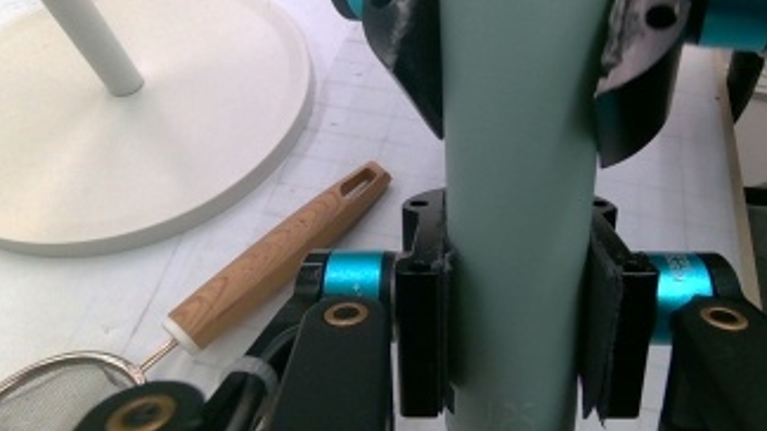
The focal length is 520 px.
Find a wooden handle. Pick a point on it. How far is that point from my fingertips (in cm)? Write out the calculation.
Where the fingertips would meet: at (498, 242), depth ≈ 11.4 cm
Wooden handle: at (263, 268), depth ≈ 22.3 cm
Forward = object depth − fingertip depth = 22.3 − 11.4 = 10.9 cm
Right of the fingertips ≈ -9.2 cm
Down from the fingertips ≈ 1.9 cm
Straight-line distance = √(forward² + right² + down²) = √(10.9² + (-9.2)² + 1.9²) = 14.4 cm
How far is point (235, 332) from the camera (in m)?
0.229
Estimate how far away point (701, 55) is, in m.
0.339
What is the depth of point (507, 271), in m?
0.081
